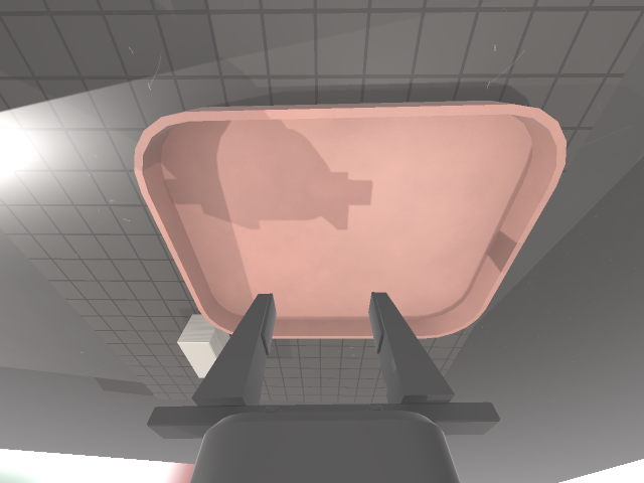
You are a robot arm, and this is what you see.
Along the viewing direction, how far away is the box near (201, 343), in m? 0.216 metres
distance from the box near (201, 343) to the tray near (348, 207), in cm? 18.1 centimetres
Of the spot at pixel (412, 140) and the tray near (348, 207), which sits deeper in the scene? The tray near (348, 207)
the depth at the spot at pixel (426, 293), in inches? 8.5 inches
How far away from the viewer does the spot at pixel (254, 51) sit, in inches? 4.8 inches
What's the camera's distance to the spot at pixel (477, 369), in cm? 167.9 centimetres
